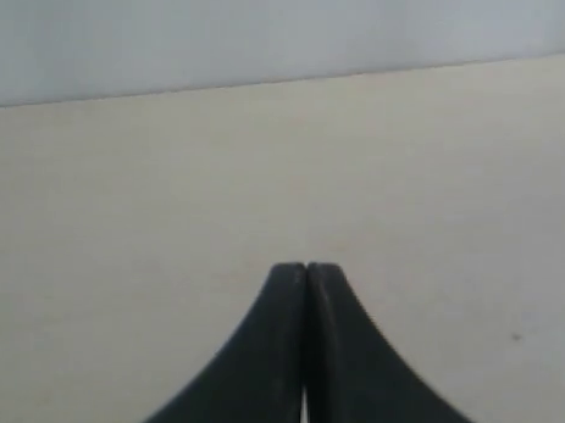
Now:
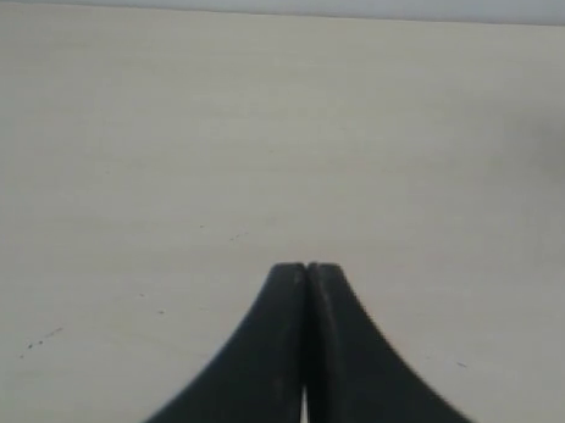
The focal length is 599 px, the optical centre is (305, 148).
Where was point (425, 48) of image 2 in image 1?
[204, 126]
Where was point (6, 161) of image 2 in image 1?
out of view
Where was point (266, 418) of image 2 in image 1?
on the gripper
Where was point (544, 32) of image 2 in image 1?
[320, 89]
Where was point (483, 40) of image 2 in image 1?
[263, 108]
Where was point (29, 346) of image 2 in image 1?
out of view
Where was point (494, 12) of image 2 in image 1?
[271, 74]
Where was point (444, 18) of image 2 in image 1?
[223, 87]
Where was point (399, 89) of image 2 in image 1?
[178, 184]
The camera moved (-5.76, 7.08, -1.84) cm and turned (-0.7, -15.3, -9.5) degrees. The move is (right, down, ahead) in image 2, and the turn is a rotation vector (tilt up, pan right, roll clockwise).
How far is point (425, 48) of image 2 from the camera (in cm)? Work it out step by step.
Match in image 1: (204, 126)
Lens distortion: small
Corrected for the turn = (204, 126) rotated by (0.7, 15.3, 9.5) degrees = (370, 116)
Shift in y = 116 - 48 = 68 px
Pixels from centre = 116 - 148 = -32 px
Depth = (focal length × move down - pixels from centre × move ahead) / shift = (599 × 7.08 - (-32) × (-1.84)) / 68 = (4240.92 - 58.88) / 68 = 4182.04 / 68 = 61.5 cm
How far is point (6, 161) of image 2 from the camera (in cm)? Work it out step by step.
Match in image 1: out of view, so can't triangulate
Depth ≈ 42.4 cm
